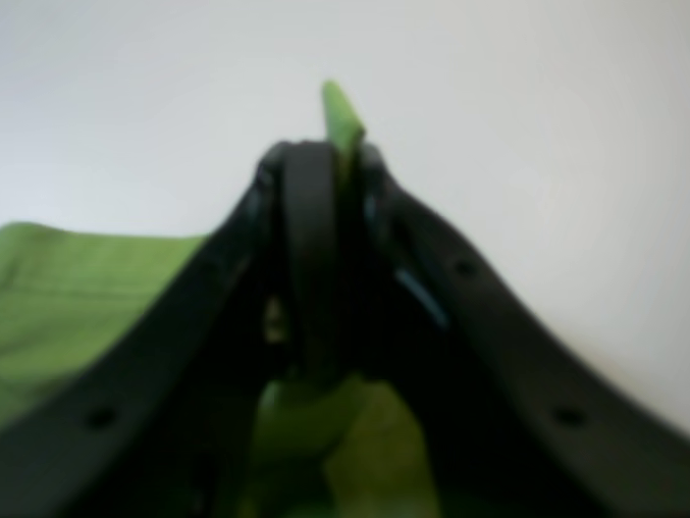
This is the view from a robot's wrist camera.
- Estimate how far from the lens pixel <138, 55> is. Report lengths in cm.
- 22.1cm
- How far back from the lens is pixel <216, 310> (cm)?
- 7.6cm
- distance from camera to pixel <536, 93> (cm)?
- 21.3cm
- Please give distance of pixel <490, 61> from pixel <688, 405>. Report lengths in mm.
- 139mm
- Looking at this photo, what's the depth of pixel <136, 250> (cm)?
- 19.0cm
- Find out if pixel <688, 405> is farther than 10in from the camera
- no
